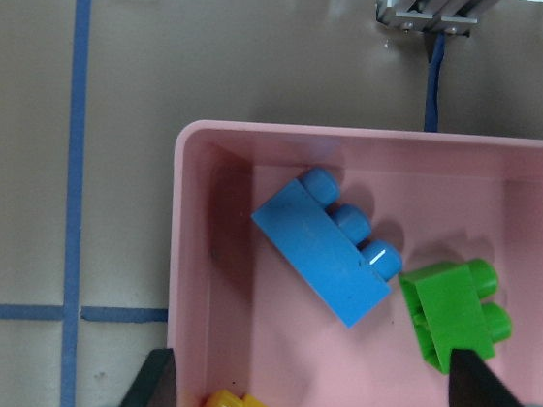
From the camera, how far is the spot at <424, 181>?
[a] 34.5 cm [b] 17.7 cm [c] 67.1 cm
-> [a] 34.5 cm
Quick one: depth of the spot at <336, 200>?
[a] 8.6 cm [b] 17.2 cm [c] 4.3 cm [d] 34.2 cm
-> [d] 34.2 cm
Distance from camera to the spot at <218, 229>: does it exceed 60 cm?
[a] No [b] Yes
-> [a] No
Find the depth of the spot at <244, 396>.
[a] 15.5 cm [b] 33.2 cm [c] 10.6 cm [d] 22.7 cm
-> [b] 33.2 cm
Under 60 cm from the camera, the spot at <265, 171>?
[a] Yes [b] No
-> [a] Yes
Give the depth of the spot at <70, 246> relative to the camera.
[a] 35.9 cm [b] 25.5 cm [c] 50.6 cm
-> [a] 35.9 cm
